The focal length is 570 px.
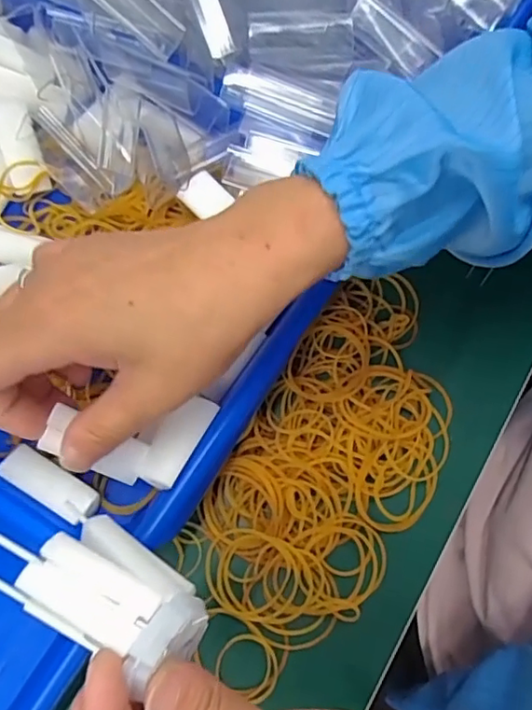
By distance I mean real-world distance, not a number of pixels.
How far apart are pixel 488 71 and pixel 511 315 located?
0.15m

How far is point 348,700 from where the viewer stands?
11.40 inches

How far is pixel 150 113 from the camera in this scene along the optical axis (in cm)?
33.6

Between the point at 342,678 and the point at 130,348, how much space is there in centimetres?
22.2

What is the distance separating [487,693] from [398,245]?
0.739ft

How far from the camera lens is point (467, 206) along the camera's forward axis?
22.5cm

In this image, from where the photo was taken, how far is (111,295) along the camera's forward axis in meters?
0.20

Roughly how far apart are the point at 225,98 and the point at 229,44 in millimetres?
36

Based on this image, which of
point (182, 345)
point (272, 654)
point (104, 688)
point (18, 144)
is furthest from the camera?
point (18, 144)

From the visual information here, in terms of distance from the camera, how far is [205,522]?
305 mm

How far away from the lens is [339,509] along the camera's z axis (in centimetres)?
30.3

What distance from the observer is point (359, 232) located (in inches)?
8.12

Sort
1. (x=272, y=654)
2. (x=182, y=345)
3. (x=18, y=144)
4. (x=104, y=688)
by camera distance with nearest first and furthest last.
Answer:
(x=104, y=688) < (x=182, y=345) < (x=272, y=654) < (x=18, y=144)

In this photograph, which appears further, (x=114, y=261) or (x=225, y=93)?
(x=225, y=93)

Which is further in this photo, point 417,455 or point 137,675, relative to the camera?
point 417,455

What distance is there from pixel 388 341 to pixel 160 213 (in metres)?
0.14

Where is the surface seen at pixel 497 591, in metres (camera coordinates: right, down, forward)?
(0.139, 0.142, 0.323)

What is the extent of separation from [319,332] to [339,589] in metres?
0.14

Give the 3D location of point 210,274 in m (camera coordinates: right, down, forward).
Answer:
(-0.019, -0.027, 0.199)

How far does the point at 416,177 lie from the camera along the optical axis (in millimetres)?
203

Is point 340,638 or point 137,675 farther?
point 340,638

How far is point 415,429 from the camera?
1.005 feet

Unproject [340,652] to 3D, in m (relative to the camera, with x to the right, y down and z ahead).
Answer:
(0.042, 0.169, 0.306)
